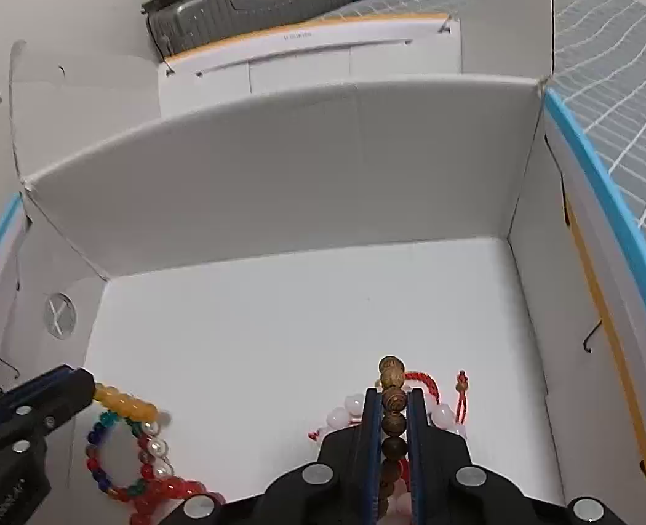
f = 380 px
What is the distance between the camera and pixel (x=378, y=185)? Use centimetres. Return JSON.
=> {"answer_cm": 21.1}
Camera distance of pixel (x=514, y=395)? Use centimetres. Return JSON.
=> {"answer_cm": 17.5}
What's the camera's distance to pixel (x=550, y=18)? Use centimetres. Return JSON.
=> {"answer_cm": 13.5}
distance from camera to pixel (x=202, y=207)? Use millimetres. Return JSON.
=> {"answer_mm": 231}
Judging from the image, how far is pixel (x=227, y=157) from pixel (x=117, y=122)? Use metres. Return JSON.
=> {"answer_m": 0.216}
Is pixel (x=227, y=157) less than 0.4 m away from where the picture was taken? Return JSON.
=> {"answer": true}
